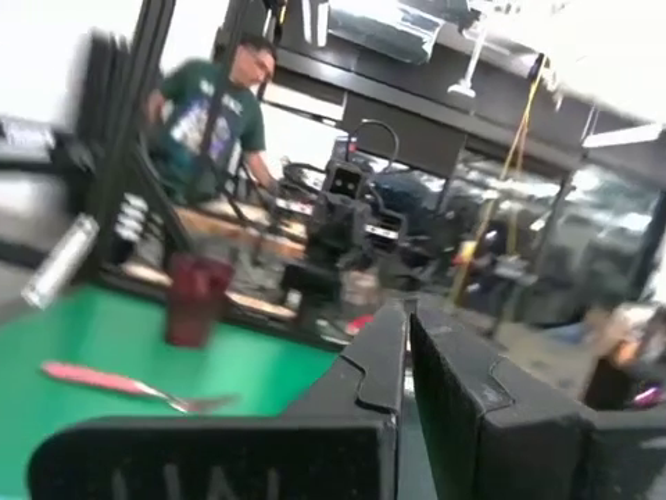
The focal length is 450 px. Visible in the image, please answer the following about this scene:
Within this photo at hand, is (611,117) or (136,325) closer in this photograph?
(136,325)

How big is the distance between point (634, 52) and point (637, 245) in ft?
6.294

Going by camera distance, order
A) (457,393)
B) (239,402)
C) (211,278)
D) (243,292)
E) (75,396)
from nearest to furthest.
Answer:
(457,393), (75,396), (239,402), (211,278), (243,292)

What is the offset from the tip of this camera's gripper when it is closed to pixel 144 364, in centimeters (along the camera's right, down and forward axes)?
(-24.4, 11.9, 45.3)

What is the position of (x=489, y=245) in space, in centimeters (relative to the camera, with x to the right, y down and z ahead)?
(162.9, -5.1, 458.4)

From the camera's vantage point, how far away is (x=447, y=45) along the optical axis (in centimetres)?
461.6

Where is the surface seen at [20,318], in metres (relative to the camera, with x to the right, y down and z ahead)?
(-0.384, 0.085, 0.590)

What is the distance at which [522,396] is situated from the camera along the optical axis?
6.0 centimetres

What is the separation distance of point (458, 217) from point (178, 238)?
4.232 meters

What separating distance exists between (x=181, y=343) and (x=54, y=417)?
221mm

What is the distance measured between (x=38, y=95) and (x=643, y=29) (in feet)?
15.524

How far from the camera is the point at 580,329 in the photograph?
4.520 meters

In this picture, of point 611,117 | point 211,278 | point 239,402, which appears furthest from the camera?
point 611,117

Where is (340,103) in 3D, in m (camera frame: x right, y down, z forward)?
(0.090, -1.544, 4.775)

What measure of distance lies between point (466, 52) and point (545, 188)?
1.640 m

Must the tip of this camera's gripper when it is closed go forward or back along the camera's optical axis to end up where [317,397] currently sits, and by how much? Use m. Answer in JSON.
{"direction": "back", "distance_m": 0.045}

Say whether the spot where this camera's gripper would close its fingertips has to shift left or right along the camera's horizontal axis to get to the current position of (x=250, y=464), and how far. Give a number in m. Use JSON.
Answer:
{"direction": "left", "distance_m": 0.027}

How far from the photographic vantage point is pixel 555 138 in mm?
4474

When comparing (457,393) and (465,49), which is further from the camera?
(465,49)

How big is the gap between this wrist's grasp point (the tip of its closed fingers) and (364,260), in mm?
629

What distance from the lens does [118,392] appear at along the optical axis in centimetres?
48.6

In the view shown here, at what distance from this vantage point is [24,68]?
356.6 centimetres

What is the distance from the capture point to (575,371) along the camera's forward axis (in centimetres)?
434.6

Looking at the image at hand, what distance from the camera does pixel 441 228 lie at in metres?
4.689

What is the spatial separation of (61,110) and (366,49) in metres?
2.859

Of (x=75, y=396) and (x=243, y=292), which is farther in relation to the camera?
(x=243, y=292)

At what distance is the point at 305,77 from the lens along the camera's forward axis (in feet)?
15.737
